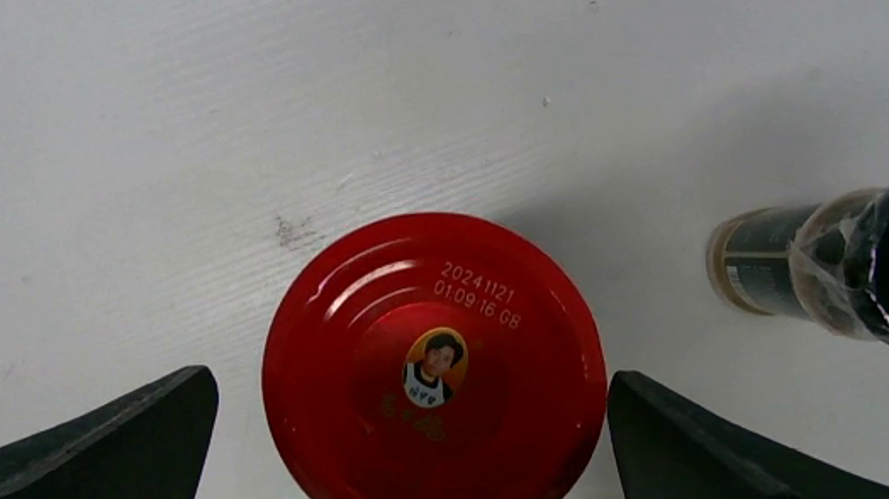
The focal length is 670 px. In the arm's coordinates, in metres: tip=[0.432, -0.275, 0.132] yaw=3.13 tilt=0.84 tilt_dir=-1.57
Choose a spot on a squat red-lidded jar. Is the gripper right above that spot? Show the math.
Squat red-lidded jar: at (435, 381)
Spot straight below the gripper: (411, 381)
Offset right in the image ≈ 0.006 m
Offset up in the image ≈ 0.005 m
Image right, in the arm's axes = (cos(yaw), sin(yaw)) = (cos(3.13), sin(3.13)) = (-1.000, 0.012)
Image up, in the arm's axes = (-sin(yaw), cos(yaw)) = (-0.012, -1.000)
Move = offset right * image right + offset up * image up = 0.006 * (-1.000, 0.012) + 0.005 * (-0.012, -1.000) = (-0.006, -0.005) m
New position = tip + move = (0.432, -0.275) + (-0.006, -0.005) = (0.426, -0.280) m
Distance to move = sqrt((-0.006)^2 + (-0.005)^2) = 0.008 m
Lined up (within 0.02 m)? 0.008 < 0.02, so yes
